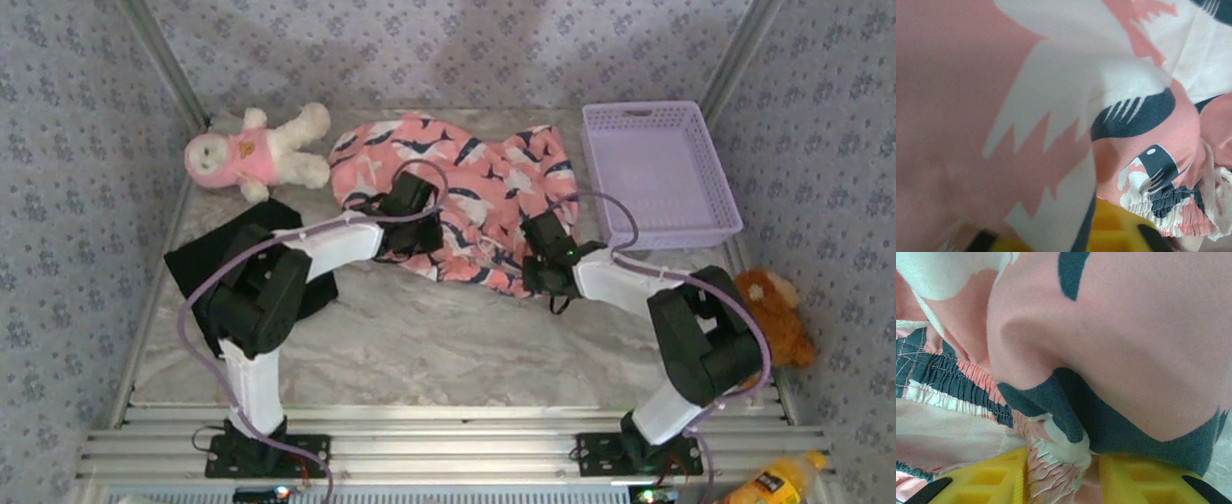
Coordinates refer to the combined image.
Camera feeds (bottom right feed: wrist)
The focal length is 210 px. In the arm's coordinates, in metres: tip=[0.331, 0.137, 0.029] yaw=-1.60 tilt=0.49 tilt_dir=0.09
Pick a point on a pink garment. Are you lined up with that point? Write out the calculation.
Pink garment: pixel (1116, 330)
Spot straight below the gripper: (1067, 455)
Offset right in the picture: about 0.016 m
Offset up in the picture: about 0.044 m
Picture right, in the arm's axes = (cos(yaw), sin(yaw)) = (cos(-1.60), sin(-1.60)) = (-0.029, -1.000)
Picture up, in the arm's axes = (-sin(yaw), cos(yaw)) = (1.000, -0.029)
Move = offset right * picture right + offset up * picture up = 0.016 * (-0.029, -1.000) + 0.044 * (1.000, -0.029) = (0.044, -0.017) m
New position = tip + move = (0.331, 0.137) + (0.044, -0.017) = (0.375, 0.120) m
Length of the move = sqrt(0.044^2 + (-0.017)^2) = 0.047 m
Lined up (within 0.02 m)? 0.047 >= 0.02, so no
